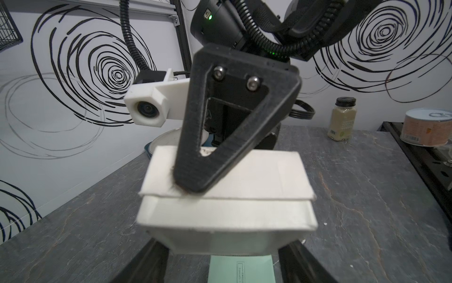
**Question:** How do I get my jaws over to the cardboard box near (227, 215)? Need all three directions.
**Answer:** 1 millimetre right / 35 millimetres up / 18 millimetres back

